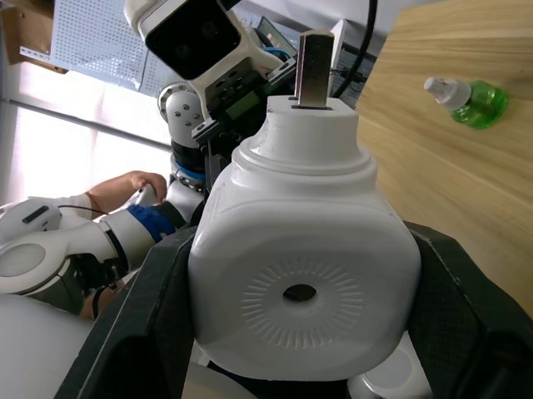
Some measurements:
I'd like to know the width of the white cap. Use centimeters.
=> Just about 2.6 cm.
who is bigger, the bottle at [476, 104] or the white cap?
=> That would be the bottle.
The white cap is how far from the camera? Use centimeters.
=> 33.4 cm or so.
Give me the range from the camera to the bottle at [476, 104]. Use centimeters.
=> 33.8 cm from the camera.
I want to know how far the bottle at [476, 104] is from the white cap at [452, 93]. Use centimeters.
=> Estimated: 3.0 cm.
